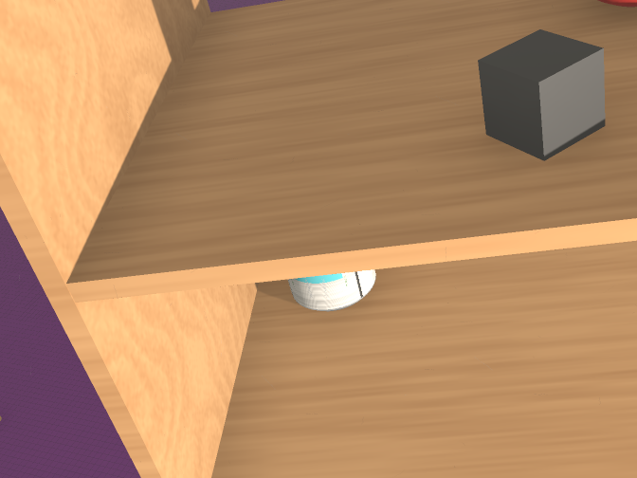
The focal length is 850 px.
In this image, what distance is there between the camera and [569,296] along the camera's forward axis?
1.549 feet

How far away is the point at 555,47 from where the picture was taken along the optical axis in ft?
0.998

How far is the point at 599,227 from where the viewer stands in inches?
10.58

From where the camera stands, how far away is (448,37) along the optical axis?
410 millimetres

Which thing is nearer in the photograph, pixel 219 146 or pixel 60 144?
pixel 60 144

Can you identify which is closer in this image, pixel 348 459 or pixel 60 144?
pixel 60 144

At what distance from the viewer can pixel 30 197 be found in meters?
0.289

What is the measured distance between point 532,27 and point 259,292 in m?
0.238

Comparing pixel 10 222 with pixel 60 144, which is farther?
pixel 60 144

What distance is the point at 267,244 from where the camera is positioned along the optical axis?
298mm

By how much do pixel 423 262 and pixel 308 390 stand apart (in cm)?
19.3

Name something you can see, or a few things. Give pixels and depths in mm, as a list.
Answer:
- cube [543, 93]: 289 mm

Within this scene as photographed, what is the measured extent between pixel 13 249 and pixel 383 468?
2.609 meters

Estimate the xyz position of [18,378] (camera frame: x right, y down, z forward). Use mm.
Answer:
(-786, 367, 2255)

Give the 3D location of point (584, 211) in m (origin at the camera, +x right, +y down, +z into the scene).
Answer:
(0.087, -0.009, 0.274)

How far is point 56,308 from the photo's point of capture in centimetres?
31.2

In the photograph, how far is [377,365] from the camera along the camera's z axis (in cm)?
46.1

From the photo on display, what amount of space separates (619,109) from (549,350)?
162 mm
